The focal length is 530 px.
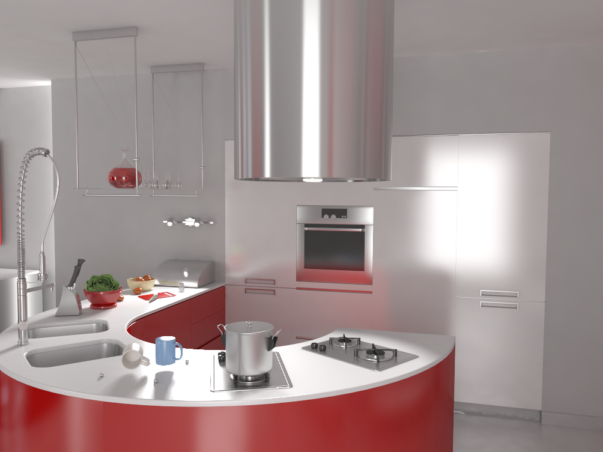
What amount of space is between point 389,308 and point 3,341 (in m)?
2.53

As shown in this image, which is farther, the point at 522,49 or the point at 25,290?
the point at 522,49

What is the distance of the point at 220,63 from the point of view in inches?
162

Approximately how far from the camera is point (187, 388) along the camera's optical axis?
6.37 feet

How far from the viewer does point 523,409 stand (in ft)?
12.5

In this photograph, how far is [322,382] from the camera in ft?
6.60

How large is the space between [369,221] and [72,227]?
2626 millimetres

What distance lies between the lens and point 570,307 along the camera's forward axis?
12.0 ft

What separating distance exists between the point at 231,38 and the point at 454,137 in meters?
1.69

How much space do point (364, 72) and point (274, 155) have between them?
0.44m

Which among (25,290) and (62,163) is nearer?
(25,290)

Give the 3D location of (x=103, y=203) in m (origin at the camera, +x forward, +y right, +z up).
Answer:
(4.61, -1.72, 0.19)

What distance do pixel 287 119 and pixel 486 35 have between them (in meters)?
2.07

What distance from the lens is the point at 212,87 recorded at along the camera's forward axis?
14.0 ft

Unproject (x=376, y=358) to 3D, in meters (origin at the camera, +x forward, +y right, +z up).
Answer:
(2.28, 0.32, -0.57)

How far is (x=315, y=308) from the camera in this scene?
4.14m

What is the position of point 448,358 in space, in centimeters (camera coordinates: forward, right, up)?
(245, 68, -61)

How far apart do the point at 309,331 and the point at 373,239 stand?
0.89 m

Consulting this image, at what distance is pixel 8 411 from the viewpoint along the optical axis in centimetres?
215

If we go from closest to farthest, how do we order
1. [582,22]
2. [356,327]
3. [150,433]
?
[150,433] < [582,22] < [356,327]

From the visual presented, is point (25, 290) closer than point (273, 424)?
No

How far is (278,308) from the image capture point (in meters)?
4.22

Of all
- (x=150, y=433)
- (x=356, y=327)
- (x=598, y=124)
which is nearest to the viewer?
(x=150, y=433)
